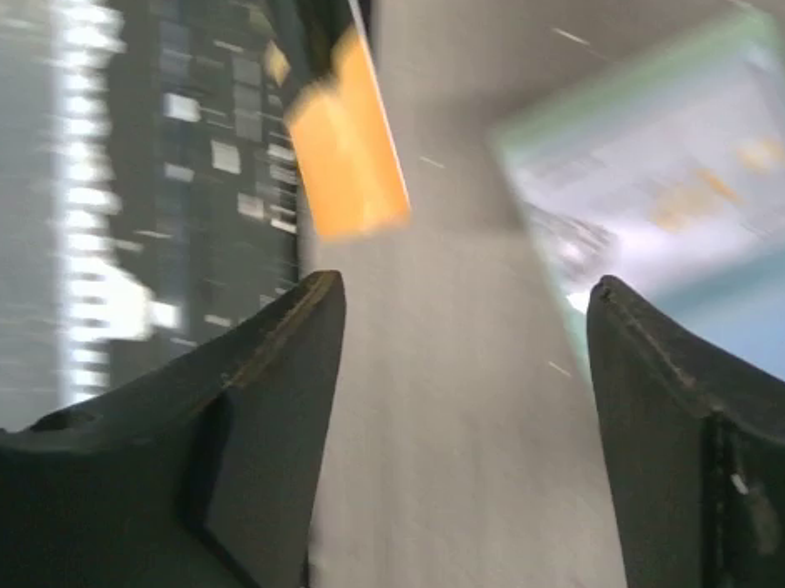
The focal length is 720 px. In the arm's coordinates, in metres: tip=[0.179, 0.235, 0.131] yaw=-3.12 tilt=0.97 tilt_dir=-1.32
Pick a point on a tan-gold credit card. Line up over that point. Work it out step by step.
Tan-gold credit card: at (339, 127)
Where the gripper would land: (560, 271)
Gap right in the image ≈ -0.022 m
Gap up in the image ≈ 0.033 m
Image right, in the arm's axes = (cos(yaw), sin(yaw)) = (cos(-3.12), sin(-3.12)) = (-1.000, -0.022)
Image up, in the arm's axes = (-sin(yaw), cos(yaw)) = (0.022, -1.000)
Move = gap right × image right + gap up × image up = -0.022 × (-1.000, -0.022) + 0.033 × (0.022, -1.000) = (0.023, -0.033) m
Target = tip + move = (0.179, 0.235) + (0.023, -0.033) = (0.202, 0.202) m
Distance to move = √(0.023² + (-0.033)²) = 0.040 m
Lined up before moving (within 0.02 m)? 0.040 ≥ 0.02, so no
